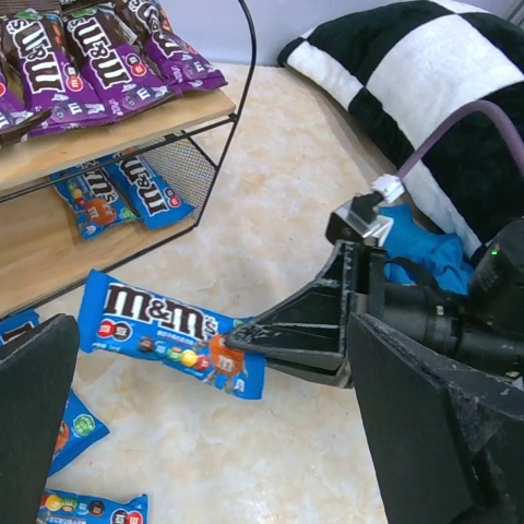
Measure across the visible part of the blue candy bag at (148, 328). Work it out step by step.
Actual span: about 13.2 cm
Edge pixels: (80, 308), (264, 363)
Span in the image = sqrt((264 - 80)^2 + (363 - 308)^2) = 192 px
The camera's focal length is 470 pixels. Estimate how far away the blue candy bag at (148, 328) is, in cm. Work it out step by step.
Distance = focal length * actual span / span in the image = 470 * 13.2 / 192 = 32.3 cm
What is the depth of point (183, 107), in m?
0.378
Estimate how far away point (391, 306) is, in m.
0.328
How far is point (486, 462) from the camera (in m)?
0.074
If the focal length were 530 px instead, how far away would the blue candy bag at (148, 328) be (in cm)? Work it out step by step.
Distance = focal length * actual span / span in the image = 530 * 13.2 / 192 = 36.4 cm
